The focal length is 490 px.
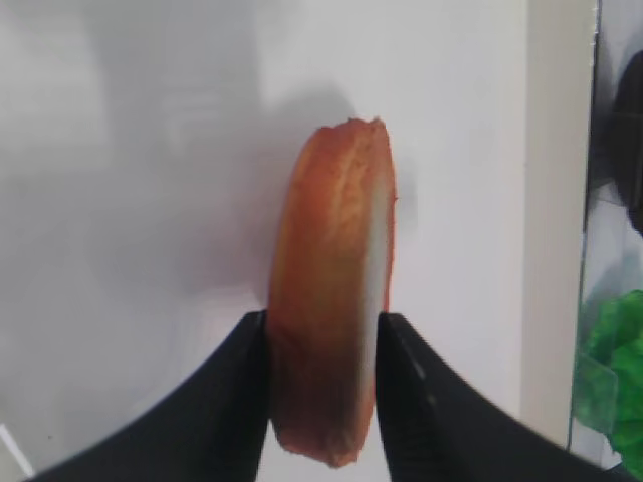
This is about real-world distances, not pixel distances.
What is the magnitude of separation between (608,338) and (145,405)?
9.13 inches

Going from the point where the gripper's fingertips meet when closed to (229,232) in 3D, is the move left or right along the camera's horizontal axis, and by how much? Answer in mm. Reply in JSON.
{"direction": "left", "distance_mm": 33}

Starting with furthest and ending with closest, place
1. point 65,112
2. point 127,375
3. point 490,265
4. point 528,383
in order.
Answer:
point 528,383, point 490,265, point 127,375, point 65,112

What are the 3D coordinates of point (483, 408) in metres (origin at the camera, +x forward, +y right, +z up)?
(0.077, 0.025, -0.029)

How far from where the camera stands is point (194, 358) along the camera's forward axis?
17.7cm

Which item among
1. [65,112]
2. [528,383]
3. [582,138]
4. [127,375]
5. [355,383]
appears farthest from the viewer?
[528,383]

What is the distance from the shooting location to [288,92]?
16.3 cm

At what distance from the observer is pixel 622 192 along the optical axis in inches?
8.87

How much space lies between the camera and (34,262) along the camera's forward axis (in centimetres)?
14.7

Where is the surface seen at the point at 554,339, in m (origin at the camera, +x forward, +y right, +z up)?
(0.243, 0.114, -0.060)

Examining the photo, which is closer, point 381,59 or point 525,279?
point 381,59

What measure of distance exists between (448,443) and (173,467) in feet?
0.12

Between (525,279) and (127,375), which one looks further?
(525,279)

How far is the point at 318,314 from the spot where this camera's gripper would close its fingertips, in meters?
0.03

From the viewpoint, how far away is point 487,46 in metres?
0.19

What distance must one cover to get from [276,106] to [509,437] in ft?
0.40

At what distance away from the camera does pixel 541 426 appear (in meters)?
0.27

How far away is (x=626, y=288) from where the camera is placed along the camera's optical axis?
0.27 metres

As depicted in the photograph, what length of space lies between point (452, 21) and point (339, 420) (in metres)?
0.15

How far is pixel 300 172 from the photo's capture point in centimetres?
10.4

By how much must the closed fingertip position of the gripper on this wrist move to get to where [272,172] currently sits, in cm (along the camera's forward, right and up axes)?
(4.8, -1.8, 4.4)

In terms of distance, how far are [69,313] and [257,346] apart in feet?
0.28

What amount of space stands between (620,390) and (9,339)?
11.20 inches

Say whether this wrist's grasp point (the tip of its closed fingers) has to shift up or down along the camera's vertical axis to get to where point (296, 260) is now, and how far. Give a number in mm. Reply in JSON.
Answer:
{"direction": "up", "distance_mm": 20}

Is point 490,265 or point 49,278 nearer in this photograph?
point 49,278

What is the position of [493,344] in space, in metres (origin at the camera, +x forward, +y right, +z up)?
(0.240, 0.083, -0.062)

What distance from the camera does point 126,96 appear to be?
0.473 ft
